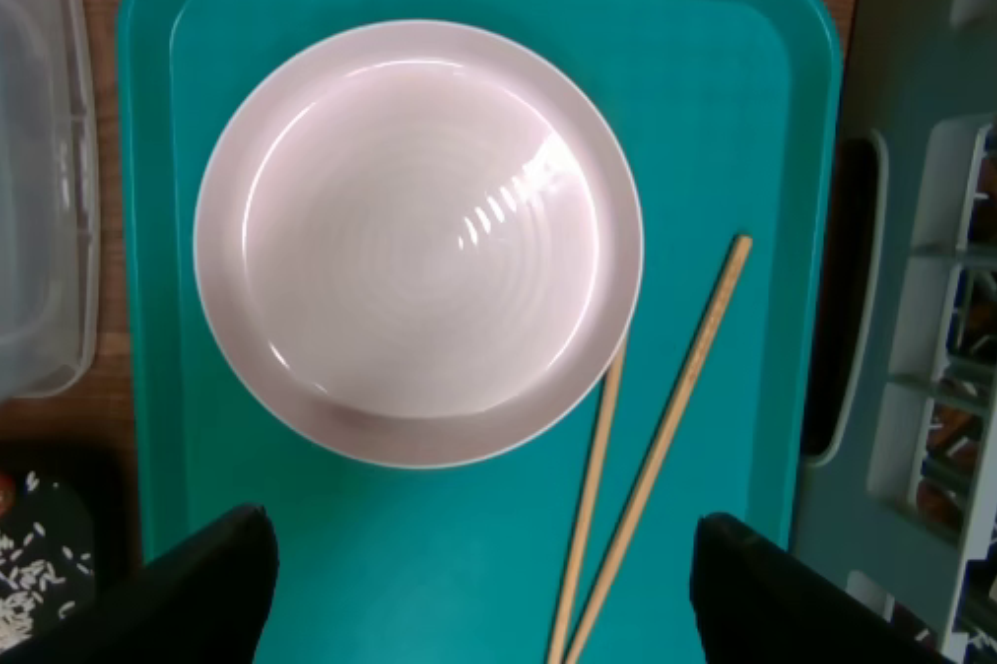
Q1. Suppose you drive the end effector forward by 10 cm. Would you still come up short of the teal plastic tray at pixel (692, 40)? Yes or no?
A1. Yes

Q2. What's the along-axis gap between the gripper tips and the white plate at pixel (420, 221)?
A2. 197 mm

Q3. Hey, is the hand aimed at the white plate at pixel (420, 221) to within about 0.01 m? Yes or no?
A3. No

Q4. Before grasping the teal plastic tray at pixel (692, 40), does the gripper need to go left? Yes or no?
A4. No

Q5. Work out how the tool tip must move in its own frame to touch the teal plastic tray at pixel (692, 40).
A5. Right by 93 mm / up by 55 mm / forward by 238 mm

